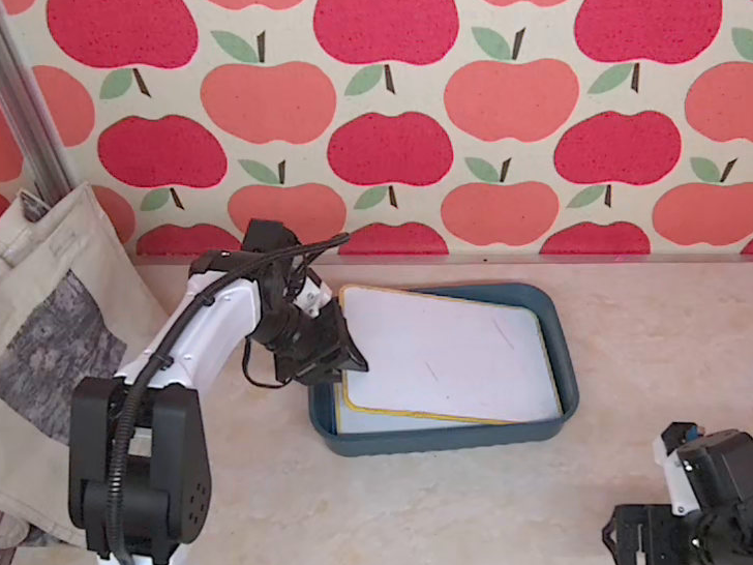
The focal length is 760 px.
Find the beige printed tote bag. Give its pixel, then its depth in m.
(66, 310), 0.906 m
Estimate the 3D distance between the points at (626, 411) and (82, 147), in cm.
87.0
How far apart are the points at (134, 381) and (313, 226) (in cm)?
67.8
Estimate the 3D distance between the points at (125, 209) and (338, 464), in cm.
54.5
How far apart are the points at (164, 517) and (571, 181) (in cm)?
82.6
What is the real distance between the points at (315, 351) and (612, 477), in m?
0.424
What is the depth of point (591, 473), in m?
0.991
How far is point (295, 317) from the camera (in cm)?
84.3
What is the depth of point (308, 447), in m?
1.001
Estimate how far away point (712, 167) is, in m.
1.147
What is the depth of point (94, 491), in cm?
56.9
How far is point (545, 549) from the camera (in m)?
0.923
